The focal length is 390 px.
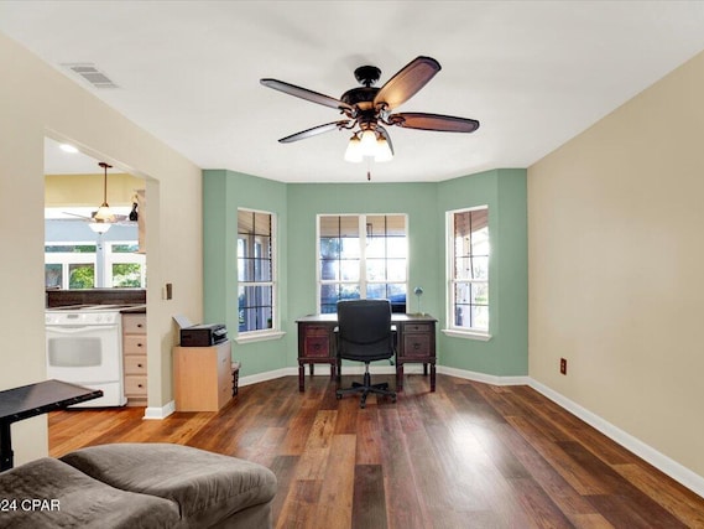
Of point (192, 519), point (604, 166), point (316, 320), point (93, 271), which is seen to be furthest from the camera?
point (93, 271)

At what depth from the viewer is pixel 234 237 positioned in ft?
14.9

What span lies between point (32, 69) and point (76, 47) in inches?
12.1

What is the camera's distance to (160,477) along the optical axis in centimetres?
147

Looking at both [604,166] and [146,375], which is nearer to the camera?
[604,166]

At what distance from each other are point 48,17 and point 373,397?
3775 mm

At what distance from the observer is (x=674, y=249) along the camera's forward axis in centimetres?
229

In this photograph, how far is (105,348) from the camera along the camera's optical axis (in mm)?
3743

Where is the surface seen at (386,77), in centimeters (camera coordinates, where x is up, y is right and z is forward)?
(115, 22, 237)

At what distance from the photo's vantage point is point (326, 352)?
435 cm

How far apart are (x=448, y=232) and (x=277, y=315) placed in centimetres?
246

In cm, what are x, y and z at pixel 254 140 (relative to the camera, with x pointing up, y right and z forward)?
(111, -87, 349)

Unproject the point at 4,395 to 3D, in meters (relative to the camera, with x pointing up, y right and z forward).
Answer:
(-0.57, -1.50, 1.73)

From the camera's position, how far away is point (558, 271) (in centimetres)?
371

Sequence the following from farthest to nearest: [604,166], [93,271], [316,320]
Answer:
[93,271]
[316,320]
[604,166]

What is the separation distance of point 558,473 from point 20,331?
3.21 m

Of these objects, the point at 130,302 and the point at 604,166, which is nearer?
the point at 604,166

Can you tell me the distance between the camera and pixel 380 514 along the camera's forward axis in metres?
2.05

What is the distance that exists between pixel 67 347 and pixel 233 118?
271cm

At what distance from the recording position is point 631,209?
8.77 ft

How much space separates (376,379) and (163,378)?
2.35m

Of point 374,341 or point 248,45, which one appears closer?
point 248,45

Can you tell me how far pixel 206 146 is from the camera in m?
3.68
